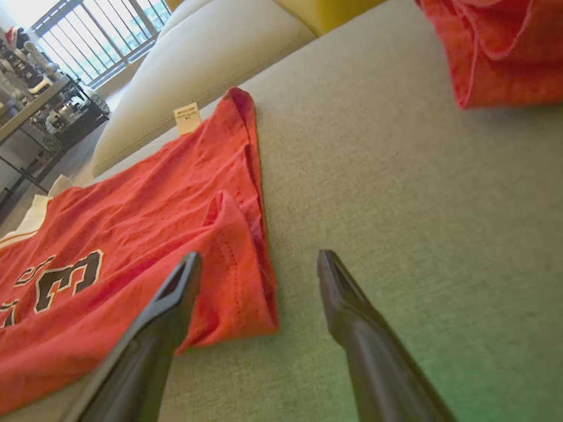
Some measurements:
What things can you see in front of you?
I can see a red garment with dark lettering, another piece of red fabric, couch cushions, a cluttered table or shelf, and a window with a railing outside.
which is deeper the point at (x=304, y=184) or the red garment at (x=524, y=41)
The point at (x=304, y=184).
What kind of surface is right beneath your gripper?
A greenish-grey fabric couch.
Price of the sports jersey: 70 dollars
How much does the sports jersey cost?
The sports jersey costs 70 dollars.
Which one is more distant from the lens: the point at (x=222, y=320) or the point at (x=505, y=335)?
The point at (x=222, y=320).
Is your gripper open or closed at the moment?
My gripper is open, with a gap between its two fingers.
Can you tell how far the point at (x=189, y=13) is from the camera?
1511 millimeters.
